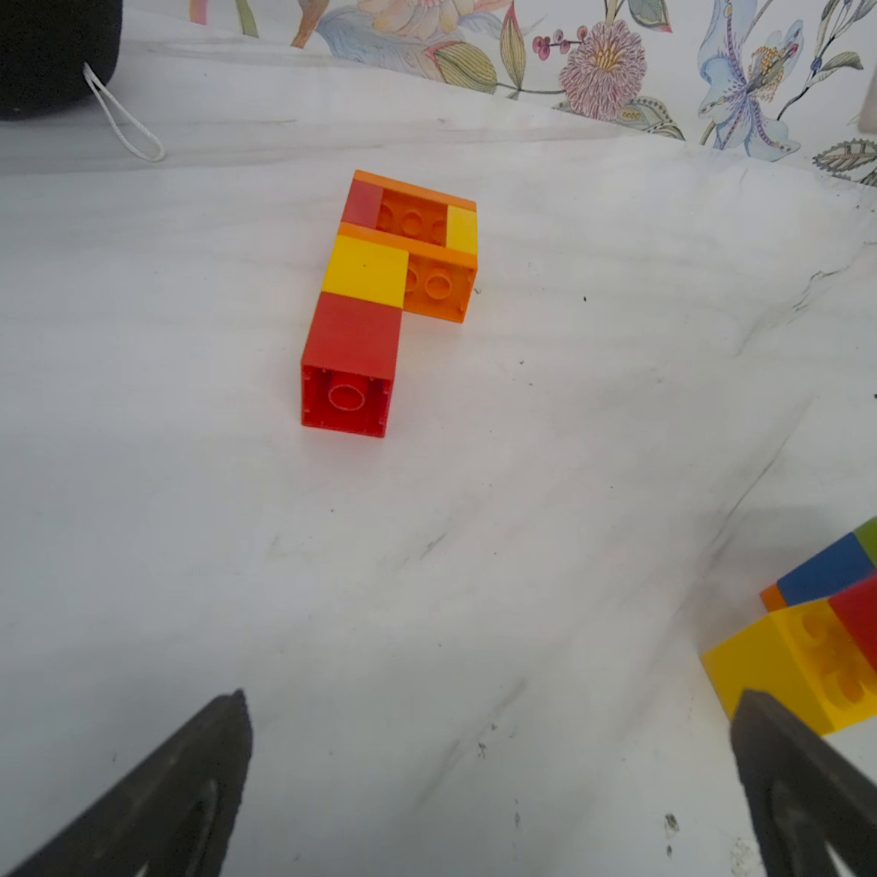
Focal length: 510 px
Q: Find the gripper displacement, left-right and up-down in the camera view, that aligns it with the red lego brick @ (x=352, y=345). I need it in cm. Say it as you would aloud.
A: left: five centimetres; up: three centimetres
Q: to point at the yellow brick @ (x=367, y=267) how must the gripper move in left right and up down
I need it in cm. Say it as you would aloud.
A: left: five centimetres; up: five centimetres
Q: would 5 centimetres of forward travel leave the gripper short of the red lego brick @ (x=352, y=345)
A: yes
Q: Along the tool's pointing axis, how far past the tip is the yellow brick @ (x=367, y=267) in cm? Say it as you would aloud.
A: sixteen centimetres
